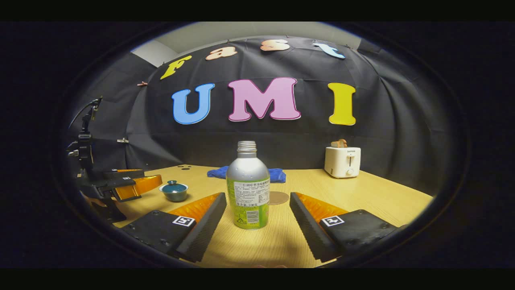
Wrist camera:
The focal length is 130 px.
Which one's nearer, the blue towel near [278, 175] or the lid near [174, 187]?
lid
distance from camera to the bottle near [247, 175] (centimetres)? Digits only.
18.5
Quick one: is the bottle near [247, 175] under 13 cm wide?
yes
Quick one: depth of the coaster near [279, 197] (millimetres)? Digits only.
357
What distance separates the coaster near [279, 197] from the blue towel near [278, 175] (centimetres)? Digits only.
17.3
